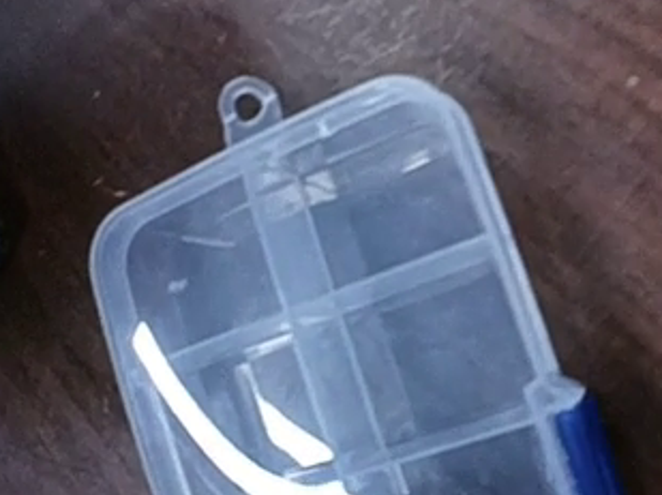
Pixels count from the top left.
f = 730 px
1. In this picture, how far from the camera is pixel [125, 37]? Use a full sentence.
From where the picture was taken, pixel [125, 37] is about 14.6 cm away.
2. In this picture, how far from the camera is pixel [348, 247]? Use a full sentence.
From where the picture was taken, pixel [348, 247] is about 12.2 cm away.
3. In this picture, how far from the camera is pixel [121, 196]? Use a full sentence.
From where the picture was taken, pixel [121, 196] is about 14.3 cm away.
4. In this picture, how far from the camera is pixel [545, 266]? Use a full sentence.
From where the picture was taken, pixel [545, 266] is about 10.9 cm away.
5. In this picture, how far from the camera is pixel [155, 181]? Use a full sentence.
From where the picture was taken, pixel [155, 181] is about 14.0 cm away.
6. In this picture, how far from the camera is pixel [547, 7]? Use a full sentence.
From where the picture was taken, pixel [547, 7] is about 11.3 cm away.
7. How far back from the lens is pixel [427, 337]? Use a full sentence.
The distance from the camera to pixel [427, 337] is 11.6 cm.
8. Judging from the image, how far is pixel [155, 181] from pixel [547, 7]? Use a full sentence.
Pixel [155, 181] and pixel [547, 7] are 7.9 cm apart.
